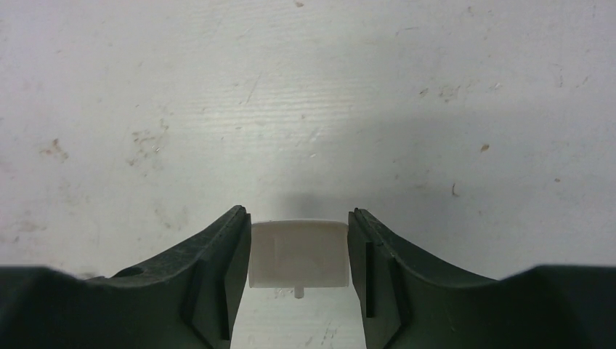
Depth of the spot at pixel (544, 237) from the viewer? ~0.176 meters
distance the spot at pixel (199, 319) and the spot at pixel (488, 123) ~0.171 meters
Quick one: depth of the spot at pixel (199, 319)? ~0.080 meters
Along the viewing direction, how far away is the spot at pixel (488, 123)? ~0.173 meters
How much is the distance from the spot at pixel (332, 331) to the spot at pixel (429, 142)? ~0.132 meters
